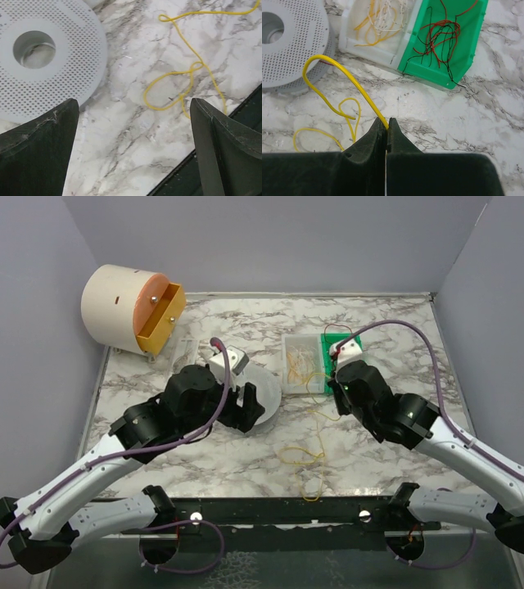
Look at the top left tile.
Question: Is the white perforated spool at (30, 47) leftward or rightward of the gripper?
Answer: left

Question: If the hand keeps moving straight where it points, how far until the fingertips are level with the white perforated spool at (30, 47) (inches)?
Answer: 7.9 in

